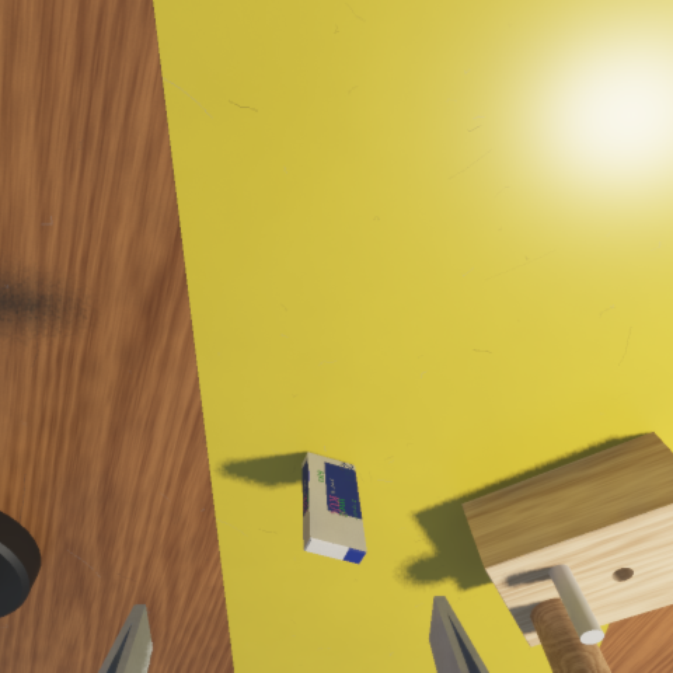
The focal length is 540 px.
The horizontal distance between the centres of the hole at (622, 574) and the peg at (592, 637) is 0.03 metres.
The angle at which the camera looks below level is 61 deg.
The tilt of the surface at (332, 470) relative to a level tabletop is 90 deg.
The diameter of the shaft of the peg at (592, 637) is 0.01 metres.
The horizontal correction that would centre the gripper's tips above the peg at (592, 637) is 0.19 metres.
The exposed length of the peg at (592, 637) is 0.04 metres.
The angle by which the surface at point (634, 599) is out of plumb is 90 deg.
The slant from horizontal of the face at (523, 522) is 90 deg.
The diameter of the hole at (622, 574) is 0.01 metres.
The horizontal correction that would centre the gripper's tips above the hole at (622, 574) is 0.22 metres.
